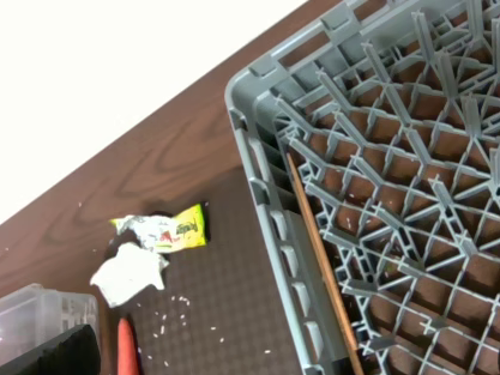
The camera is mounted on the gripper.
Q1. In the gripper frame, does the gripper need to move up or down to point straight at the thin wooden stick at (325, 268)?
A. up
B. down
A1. B

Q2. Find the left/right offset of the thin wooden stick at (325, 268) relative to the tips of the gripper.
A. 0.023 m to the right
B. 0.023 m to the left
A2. A

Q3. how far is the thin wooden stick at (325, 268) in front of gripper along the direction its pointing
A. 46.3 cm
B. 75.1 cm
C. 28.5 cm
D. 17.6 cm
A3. C

